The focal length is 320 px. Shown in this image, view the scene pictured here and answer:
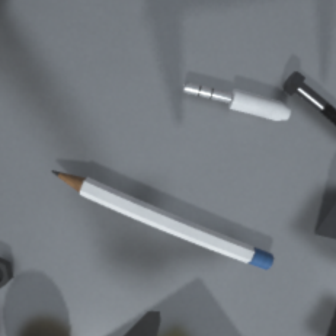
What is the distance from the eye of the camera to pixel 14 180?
0.605ft

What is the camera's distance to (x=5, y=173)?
0.604ft

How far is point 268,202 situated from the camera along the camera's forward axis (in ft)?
0.635

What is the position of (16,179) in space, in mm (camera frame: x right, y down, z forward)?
(-93, 6, 184)

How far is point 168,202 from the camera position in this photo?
18.9cm

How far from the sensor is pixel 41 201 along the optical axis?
18.5 centimetres

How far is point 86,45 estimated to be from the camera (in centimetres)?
19.3

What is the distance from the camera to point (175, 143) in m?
0.192

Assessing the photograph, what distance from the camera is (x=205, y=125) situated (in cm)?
19.4

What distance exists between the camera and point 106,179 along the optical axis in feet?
0.617
